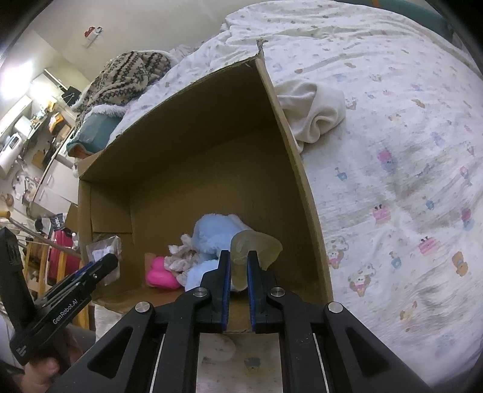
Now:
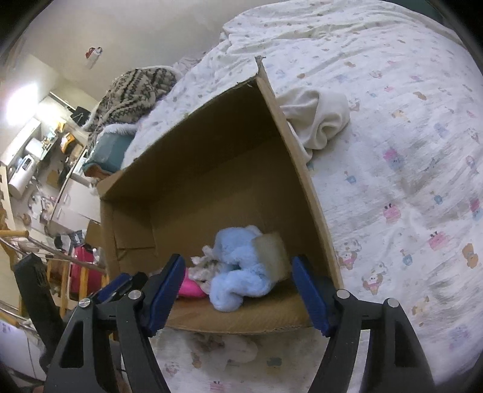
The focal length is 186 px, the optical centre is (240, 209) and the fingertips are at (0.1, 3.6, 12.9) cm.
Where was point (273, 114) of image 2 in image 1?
[270, 95]
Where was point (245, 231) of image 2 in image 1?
[226, 219]
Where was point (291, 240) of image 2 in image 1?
[276, 233]
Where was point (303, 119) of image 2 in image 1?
[297, 110]
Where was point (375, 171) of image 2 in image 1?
[368, 170]
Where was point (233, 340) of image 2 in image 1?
[211, 338]
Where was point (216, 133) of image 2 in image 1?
[207, 114]
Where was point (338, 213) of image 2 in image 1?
[327, 209]
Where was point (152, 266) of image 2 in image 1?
[128, 253]
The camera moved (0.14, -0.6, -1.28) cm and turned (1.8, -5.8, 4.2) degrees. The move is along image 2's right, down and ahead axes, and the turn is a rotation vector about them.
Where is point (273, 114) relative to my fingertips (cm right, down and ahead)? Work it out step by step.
Match in image 1: (270, 95)
Lens distortion: too large to triangulate
Depth ≈ 11.1 cm
Right of the camera ≈ 2.2 cm
Down from the camera ≈ -6.4 cm
Offset = (right, down, depth) − fingertips = (2.2, -6.4, 11.1) − (0.1, 3.6, 12.9) = (2.1, -10.0, -1.8) cm
Between the fingers? no
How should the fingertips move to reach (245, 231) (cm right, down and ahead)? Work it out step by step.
Match in image 1: (226, 219)
Lens distortion: small
Without the rotation = (226, 219) rotated by (-1.8, 5.8, -4.2) degrees = (246, 225)
Parallax in y = 225 − 231 = -6 px, too small to triangulate
Depth ≈ 18.3 cm
Right of the camera = (x − centre x) × depth ÷ focal length = (245 − 240) × 18.3 ÷ 186 = 0.5 cm
Down from the camera = (y − centre y) × depth ÷ focal length = (231 − 209) × 18.3 ÷ 186 = 2.2 cm
Offset = (right, down, depth) − fingertips = (0.5, 2.2, 18.3) − (0.1, 3.6, 12.9) = (0.4, -1.4, 5.4) cm
Between the fingers? no
